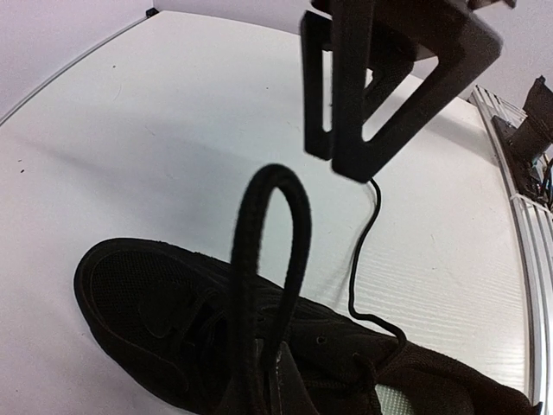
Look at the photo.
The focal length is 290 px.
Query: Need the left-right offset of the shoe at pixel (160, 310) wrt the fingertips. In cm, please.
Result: left 5.3 cm
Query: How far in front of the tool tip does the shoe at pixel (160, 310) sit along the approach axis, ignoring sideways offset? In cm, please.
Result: 3.2 cm
